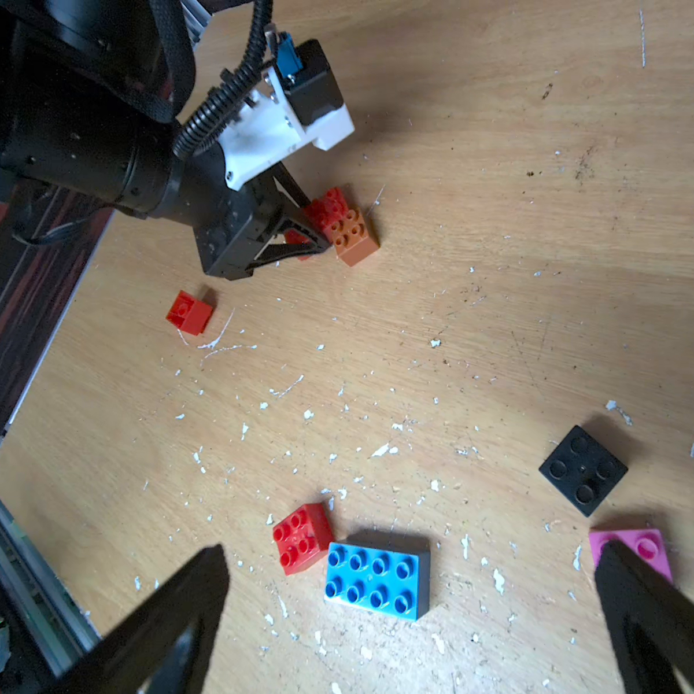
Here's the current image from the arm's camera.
**How far ahead of the fingertips, along the approach axis, is the light blue long brick @ (x=378, y=580)?**
0.086 metres

**How far ahead of the fingertips, along the approach axis, is the red square @ (x=302, y=536)?**
0.117 metres

**How far must the end effector travel sideways and vertically to aim directly at the light blue long brick @ (x=378, y=580)?**
0.015 metres left; 0.134 metres down

